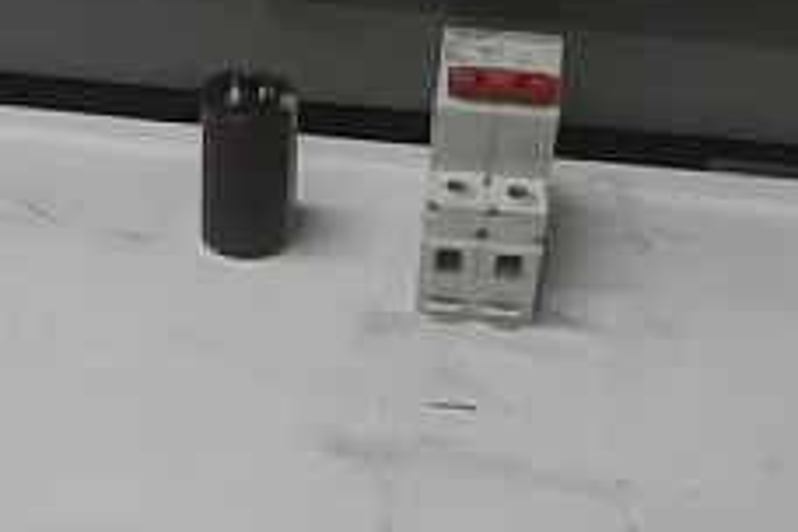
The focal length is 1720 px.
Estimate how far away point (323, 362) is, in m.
0.502
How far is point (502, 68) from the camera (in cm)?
48.8
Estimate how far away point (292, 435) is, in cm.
47.7
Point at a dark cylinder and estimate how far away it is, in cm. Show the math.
Pixel: (250, 110)
Endpoints: (248, 71), (248, 257)
Size in pixels = 257 − 71 = 186 px
Physical size ≈ 5.7 cm
Distance from the camera = focal length × physical size / size in pixels = 1720 × 5.7 / 186 = 52.7 cm
